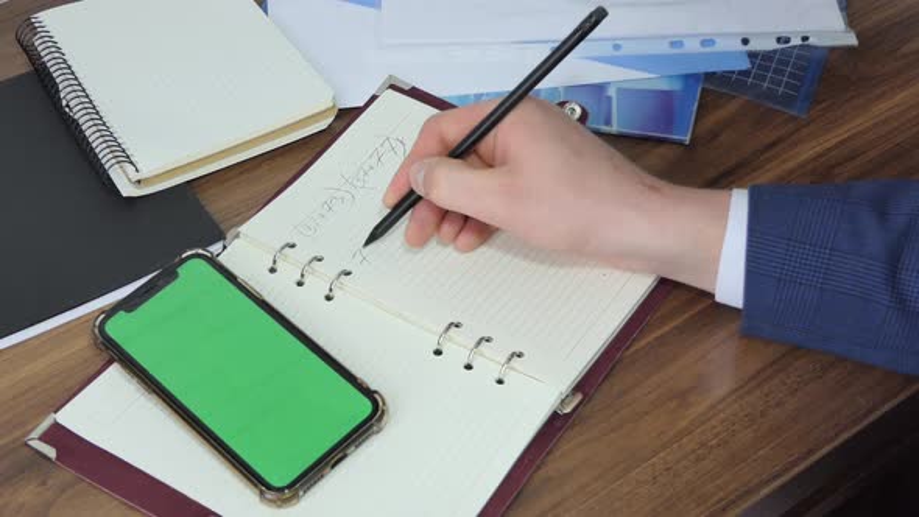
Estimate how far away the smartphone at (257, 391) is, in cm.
72.1
